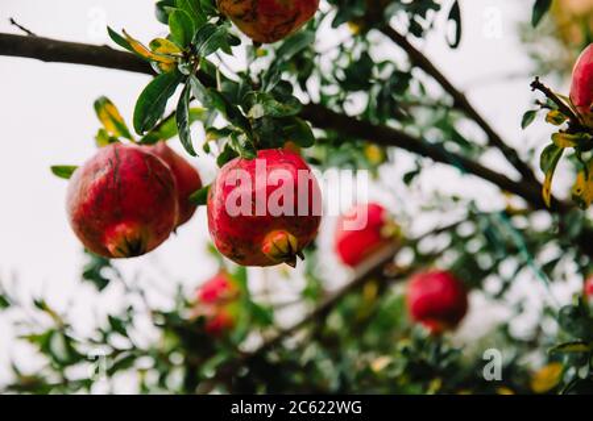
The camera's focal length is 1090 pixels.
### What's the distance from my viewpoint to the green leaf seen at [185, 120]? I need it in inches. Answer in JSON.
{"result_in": 31.2}

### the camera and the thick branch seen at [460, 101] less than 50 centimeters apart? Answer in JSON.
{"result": false}

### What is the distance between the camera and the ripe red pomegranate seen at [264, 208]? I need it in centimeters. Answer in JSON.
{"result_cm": 78.3}

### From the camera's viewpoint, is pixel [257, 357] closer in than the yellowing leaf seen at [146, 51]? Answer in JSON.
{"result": false}

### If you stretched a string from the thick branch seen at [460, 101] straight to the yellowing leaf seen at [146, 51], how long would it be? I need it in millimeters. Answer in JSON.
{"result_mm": 379}

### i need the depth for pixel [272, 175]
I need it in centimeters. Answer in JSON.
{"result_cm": 78.6}

